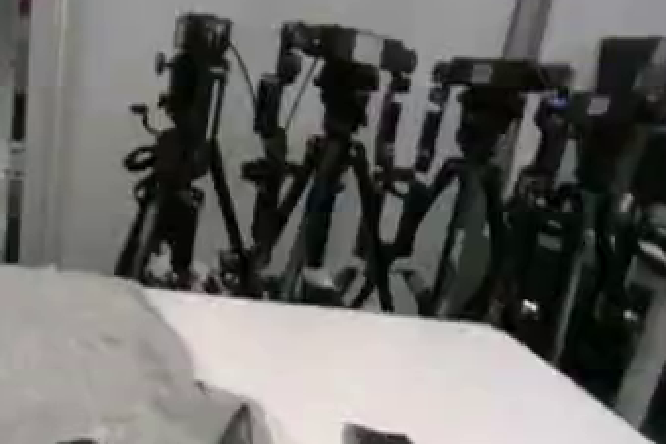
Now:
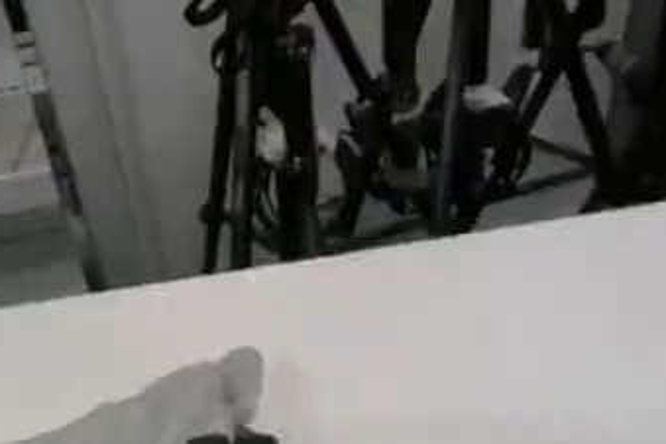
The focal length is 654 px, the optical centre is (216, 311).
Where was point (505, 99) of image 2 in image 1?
[332, 284]
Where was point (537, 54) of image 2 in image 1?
[362, 263]
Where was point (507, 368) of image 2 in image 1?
[236, 339]
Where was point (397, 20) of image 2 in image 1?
[263, 206]
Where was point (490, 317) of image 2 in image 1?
[238, 324]
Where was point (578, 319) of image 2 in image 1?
[277, 333]
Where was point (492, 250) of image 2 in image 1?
[254, 306]
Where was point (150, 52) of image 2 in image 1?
[91, 181]
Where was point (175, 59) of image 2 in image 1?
[108, 192]
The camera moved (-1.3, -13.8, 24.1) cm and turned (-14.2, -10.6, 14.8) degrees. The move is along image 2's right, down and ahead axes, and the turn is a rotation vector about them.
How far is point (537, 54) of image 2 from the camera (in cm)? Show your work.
In image 1: (362, 263)
Lens distortion: small
With the camera's turn undone = (362, 263) rotated by (14.2, 10.6, -14.8) degrees = (466, 28)
Disparity in x = 466 - 537 = -71 px
Pixels from centre = 466 - 216 = 250 px
Depth = (focal length * move right - pixels from centre * move ahead) / disparity = (654 * (-1.3) - 250 * 24.1) / (-71) = (-850.2 - 6025) / (-71) = -6875.2 / (-71) = 96.8 cm
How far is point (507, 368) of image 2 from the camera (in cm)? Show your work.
In image 1: (236, 339)
Lens distortion: small
With the camera's turn undone = (236, 339) rotated by (14.2, 10.6, -14.8) degrees = (346, 152)
Disparity in y = 152 - 368 = -216 px
Pixels from centre = 152 - 311 = -159 px
Depth = (focal length * move down - pixels from centre * move ahead) / disparity = (654 * (-13.8) - (-159) * 24.1) / (-216) = (-9025.2 - (-3831.9)) / (-216) = -5193.3 / (-216) = 24.0 cm
